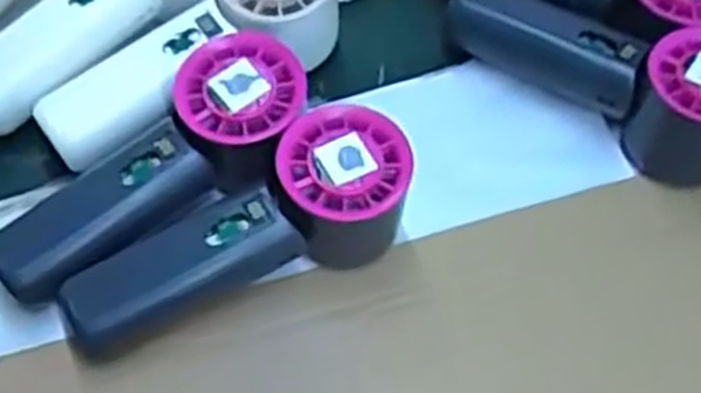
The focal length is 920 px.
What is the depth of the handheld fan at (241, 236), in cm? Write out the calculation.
Opposite edges: (86, 357), (405, 133)
Physical span ≈ 16.9 cm
Span in the image = √((405 - 86)² + (357 - 133)²) = 390 px
Distance from the camera = focal length · physical span / span in the image = 920 · 16.9 / 390 = 39.9 cm
